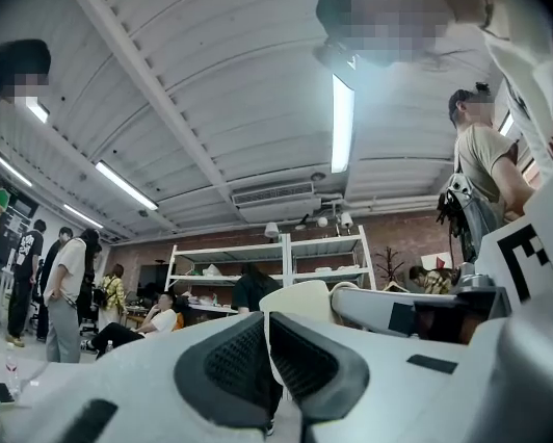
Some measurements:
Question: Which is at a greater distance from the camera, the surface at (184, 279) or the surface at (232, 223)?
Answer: surface at (232, 223)

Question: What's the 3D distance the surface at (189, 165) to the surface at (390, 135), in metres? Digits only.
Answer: 3.04

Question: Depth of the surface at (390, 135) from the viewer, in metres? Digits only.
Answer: 1.85

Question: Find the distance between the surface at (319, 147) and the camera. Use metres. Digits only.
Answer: 2.11

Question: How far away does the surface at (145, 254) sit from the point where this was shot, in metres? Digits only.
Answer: 3.89

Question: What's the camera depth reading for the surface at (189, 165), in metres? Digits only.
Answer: 2.30

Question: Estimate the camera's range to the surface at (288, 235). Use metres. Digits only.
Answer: 2.24

